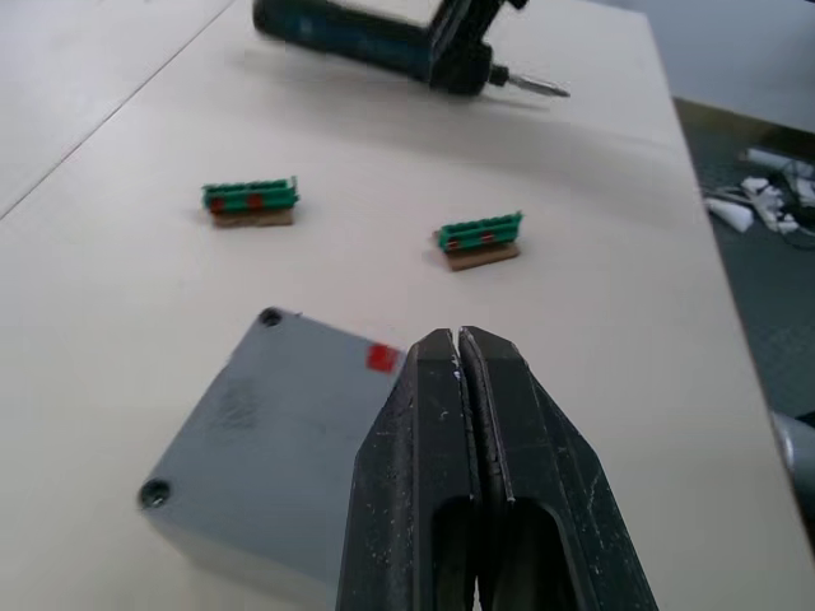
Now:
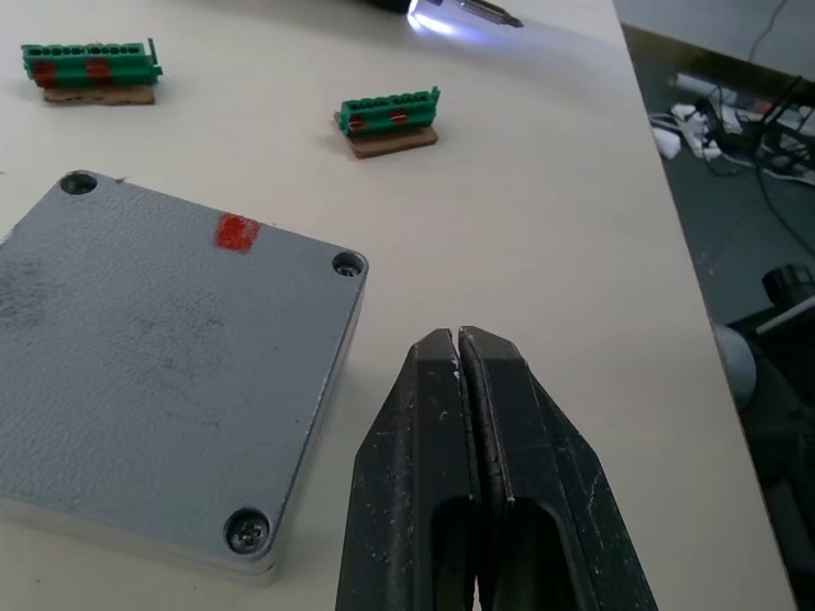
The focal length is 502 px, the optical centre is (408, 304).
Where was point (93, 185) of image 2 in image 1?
[280, 318]
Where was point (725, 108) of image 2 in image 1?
[800, 181]
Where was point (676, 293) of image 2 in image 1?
[740, 397]
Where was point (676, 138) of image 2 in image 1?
[748, 211]
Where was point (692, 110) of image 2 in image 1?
[764, 183]
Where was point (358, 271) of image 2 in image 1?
hidden
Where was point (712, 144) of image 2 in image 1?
[787, 218]
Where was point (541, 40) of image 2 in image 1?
[610, 155]
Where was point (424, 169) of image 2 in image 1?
[509, 280]
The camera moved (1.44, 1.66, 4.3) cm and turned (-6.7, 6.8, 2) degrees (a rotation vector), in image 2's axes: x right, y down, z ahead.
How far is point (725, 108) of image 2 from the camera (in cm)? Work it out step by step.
Match in image 1: (800, 181)
Lens distortion: small
Without the rotation = (800, 181) rotated by (6.7, -6.8, -2) degrees = (718, 117)
Shift in y = 117 - 108 = 9 px, too small to triangulate
Depth by eye: about 147.5 cm
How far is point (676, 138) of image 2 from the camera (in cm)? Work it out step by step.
Match in image 1: (748, 211)
Lens distortion: small
Without the rotation = (748, 211) rotated by (6.7, -6.8, -2) degrees = (671, 147)
Shift in y = 147 - 138 = 9 px, too small to triangulate
Depth by eye: about 135.2 cm
